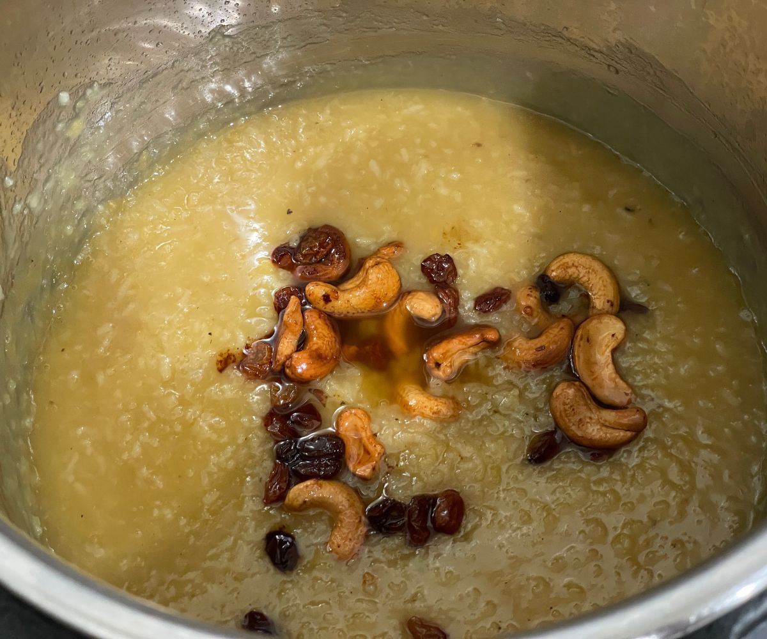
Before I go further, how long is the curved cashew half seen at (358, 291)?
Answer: around 0.9 inches
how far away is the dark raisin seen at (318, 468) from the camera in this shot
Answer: around 9.8 inches
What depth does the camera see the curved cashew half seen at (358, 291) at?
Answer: around 10.3 inches
